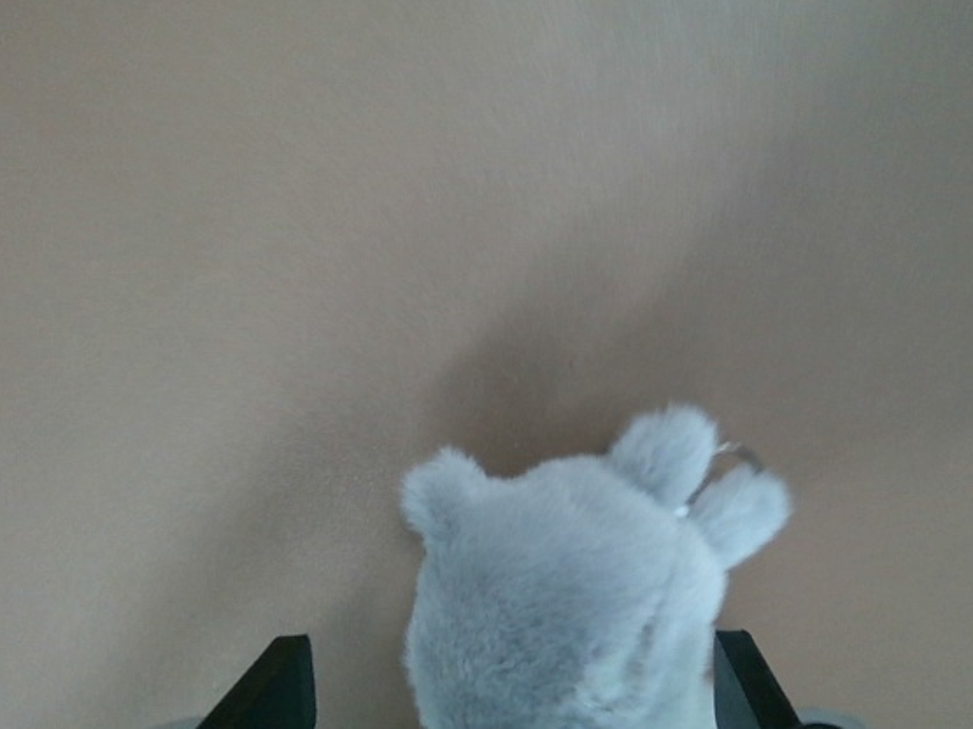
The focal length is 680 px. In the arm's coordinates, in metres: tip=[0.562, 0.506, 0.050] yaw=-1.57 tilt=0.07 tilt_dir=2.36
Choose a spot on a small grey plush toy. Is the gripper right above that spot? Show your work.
Small grey plush toy: pixel (574, 577)
Where the gripper would land: (514, 643)
Gap right in the image ≈ 0.015 m
Gap up in the image ≈ 0.018 m
Image right, in the arm's axes = (cos(yaw), sin(yaw)) = (cos(-1.57), sin(-1.57)) = (0.001, -1.000)
Image up, in the arm's axes = (-sin(yaw), cos(yaw)) = (1.000, 0.001)
Move = gap right × image right + gap up × image up = 0.015 × (0.001, -1.000) + 0.018 × (1.000, 0.001) = (0.018, -0.015) m
Goal = tip + move = (0.562, 0.506) + (0.018, -0.015) = (0.580, 0.491) m
Length of the move = √(0.018² + (-0.015)²) = 0.023 m
Lined up (within 0.02 m)? 0.023 ≥ 0.02, so no
